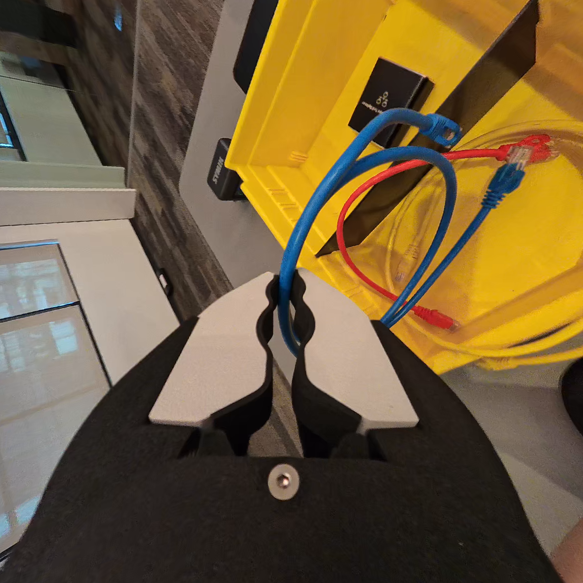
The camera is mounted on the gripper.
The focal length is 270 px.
Input: what depth is the yellow bin @ (279, 84) at
(A) 51 cm
(B) 25 cm
(C) 73 cm
(D) 36 cm
Output: B
Input: what depth is the black divider @ (481, 84) at
(A) 17 cm
(B) 5 cm
(C) 33 cm
(D) 9 cm
Output: A
Input: what depth is the black switch @ (389, 100) at
(A) 7 cm
(B) 24 cm
(C) 16 cm
(D) 10 cm
Output: B
Input: what depth is the spot at (385, 357) at
(A) 8 cm
(B) 5 cm
Output: A
Input: what depth is the spot at (281, 147) at
(A) 64 cm
(B) 31 cm
Output: B
Input: what depth is the spot at (510, 294) at
(A) 23 cm
(B) 117 cm
(C) 68 cm
(D) 39 cm
Output: A
Input: how far the yellow bin @ (279, 84) from the black divider @ (481, 84)
(A) 16 cm
(B) 8 cm
Output: A
Input: I want to know how far the spot at (299, 161) is from the camera.
(A) 145 cm
(B) 70 cm
(C) 33 cm
Output: C
